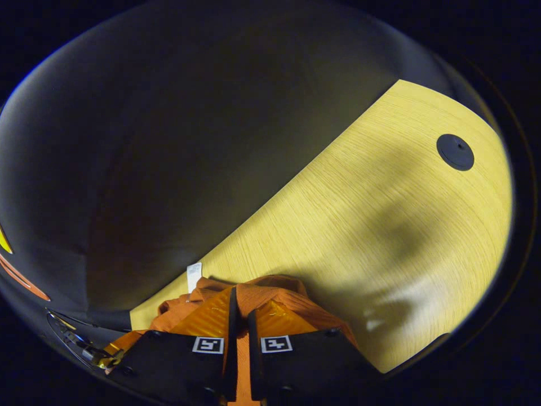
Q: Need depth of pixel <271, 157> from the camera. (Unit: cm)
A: It's 21.2 centimetres away.
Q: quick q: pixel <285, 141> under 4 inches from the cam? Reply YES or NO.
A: NO
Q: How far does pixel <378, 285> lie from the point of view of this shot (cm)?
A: Pixel <378, 285> sits about 14.1 centimetres away.
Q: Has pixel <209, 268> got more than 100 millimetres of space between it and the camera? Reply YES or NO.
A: YES
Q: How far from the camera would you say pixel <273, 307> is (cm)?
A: About 10.0 centimetres from the camera.
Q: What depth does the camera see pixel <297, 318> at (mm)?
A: Roughly 86 millimetres.
